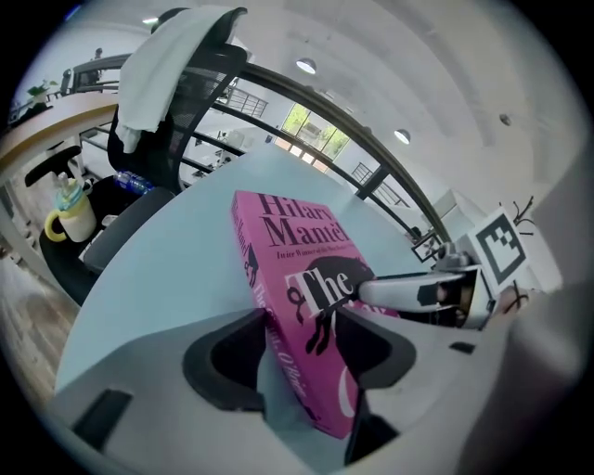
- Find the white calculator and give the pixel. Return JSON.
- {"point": null}
- Which one's further back, the spot at [335, 165] or the spot at [294, 315]? Return JSON.
- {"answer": "spot at [335, 165]"}
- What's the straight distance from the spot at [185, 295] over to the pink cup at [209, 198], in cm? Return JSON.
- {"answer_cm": null}
- Find a pink book and give the pixel. Return JSON.
- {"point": [291, 277]}
- How much distance separates the camera from the spot at [247, 301], in cm? Return JSON.
- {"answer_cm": 11.4}
